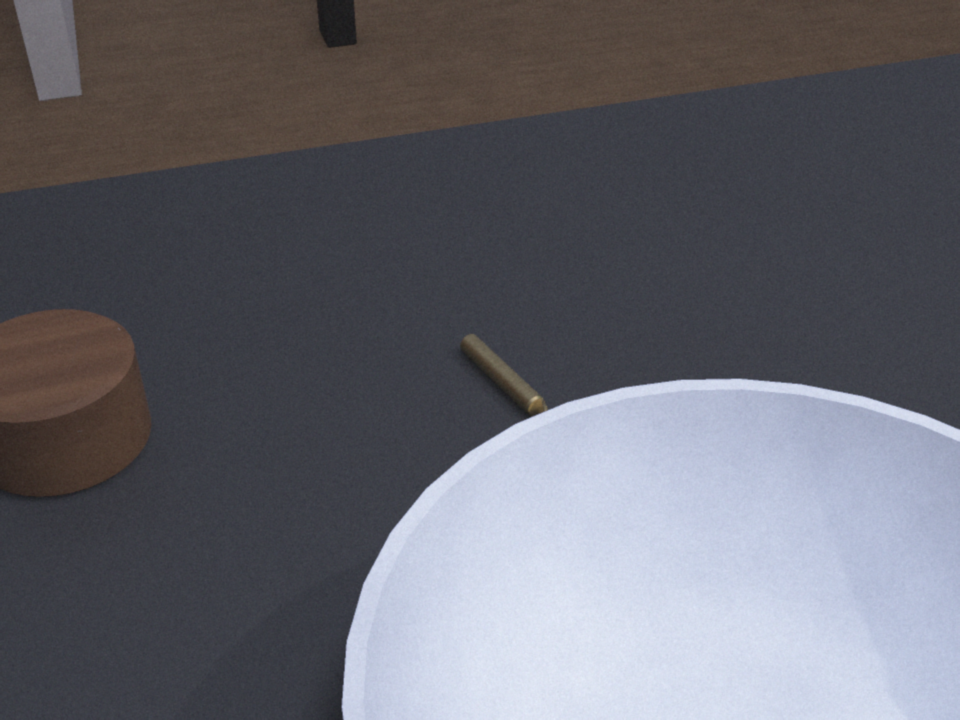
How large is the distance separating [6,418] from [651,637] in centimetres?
13.7

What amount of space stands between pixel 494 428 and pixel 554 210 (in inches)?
3.89

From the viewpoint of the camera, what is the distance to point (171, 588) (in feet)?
0.78

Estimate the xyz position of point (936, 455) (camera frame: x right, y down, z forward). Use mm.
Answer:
(82, 17, 213)

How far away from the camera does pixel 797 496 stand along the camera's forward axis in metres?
0.23

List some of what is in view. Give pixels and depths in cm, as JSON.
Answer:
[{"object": "cylinder", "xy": [68, 402], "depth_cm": 24.5}]

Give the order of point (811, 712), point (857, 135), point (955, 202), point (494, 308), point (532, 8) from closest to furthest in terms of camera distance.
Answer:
point (811, 712)
point (494, 308)
point (955, 202)
point (857, 135)
point (532, 8)

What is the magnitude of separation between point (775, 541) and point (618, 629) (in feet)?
0.12

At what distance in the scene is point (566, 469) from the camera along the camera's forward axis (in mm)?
219

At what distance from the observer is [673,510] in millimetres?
226

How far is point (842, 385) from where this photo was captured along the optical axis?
0.29m

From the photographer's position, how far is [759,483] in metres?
0.23

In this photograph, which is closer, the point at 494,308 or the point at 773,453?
the point at 773,453

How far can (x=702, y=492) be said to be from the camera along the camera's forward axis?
0.743 feet

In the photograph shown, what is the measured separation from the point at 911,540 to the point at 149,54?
90.16 inches

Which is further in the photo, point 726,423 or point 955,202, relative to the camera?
point 955,202

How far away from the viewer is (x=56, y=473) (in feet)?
0.83

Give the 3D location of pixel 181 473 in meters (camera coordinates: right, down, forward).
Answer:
(-0.067, 0.025, 0.263)
